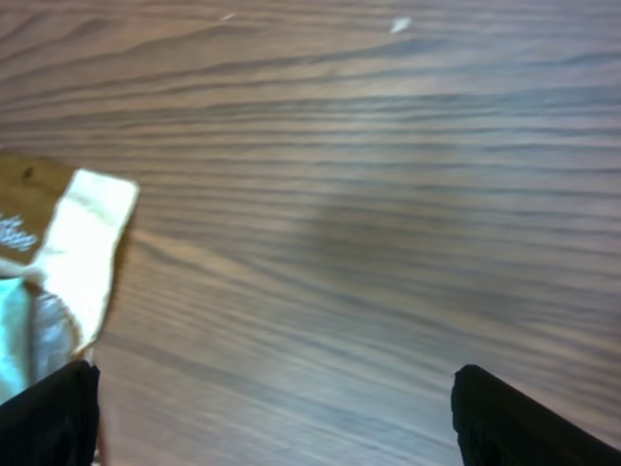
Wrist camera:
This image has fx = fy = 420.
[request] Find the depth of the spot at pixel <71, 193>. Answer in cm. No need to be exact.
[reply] roughly 25 centimetres
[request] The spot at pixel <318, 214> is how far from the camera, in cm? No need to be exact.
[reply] roughly 22 centimetres
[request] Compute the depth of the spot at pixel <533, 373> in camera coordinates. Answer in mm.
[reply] roughly 201 millimetres
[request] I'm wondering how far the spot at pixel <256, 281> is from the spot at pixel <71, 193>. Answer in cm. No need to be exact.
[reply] roughly 13 centimetres
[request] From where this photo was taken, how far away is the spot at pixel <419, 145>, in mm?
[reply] roughly 199 millimetres
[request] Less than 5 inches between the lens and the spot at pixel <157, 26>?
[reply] nope
